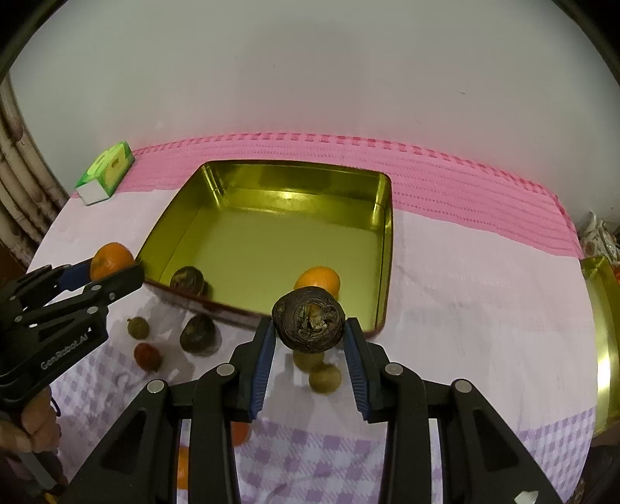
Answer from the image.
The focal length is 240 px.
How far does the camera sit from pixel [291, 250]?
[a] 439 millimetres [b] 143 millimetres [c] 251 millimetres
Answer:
c
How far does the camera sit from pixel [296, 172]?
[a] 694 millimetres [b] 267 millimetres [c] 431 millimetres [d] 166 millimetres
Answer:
b
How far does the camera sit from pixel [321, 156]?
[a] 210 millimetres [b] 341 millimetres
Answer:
b
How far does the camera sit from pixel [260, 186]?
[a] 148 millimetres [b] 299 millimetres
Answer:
b
